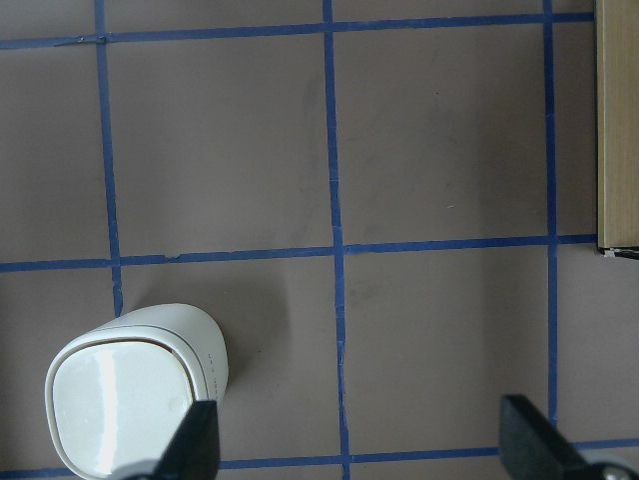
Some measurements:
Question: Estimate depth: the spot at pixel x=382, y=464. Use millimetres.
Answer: 507

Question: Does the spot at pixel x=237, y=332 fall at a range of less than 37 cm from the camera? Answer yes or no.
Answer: No

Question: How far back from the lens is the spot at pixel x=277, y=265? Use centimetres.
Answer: 49

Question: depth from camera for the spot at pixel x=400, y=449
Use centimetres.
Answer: 51

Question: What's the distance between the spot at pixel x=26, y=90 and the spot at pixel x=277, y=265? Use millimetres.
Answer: 314

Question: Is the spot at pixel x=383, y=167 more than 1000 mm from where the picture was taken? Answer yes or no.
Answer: No

